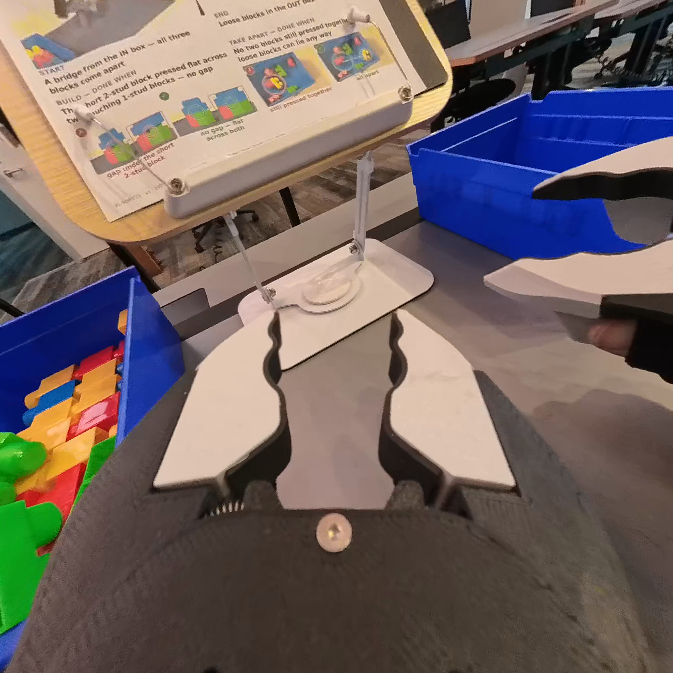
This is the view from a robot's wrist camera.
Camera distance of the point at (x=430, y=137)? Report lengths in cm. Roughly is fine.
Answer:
38cm.
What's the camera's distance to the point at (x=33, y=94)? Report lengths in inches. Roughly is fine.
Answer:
8in.
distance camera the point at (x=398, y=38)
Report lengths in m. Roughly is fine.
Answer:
0.25m.
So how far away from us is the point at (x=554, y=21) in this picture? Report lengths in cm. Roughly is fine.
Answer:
177cm.
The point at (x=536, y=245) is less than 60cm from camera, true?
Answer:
Yes.
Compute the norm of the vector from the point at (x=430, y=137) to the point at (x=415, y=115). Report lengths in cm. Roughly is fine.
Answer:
16cm.
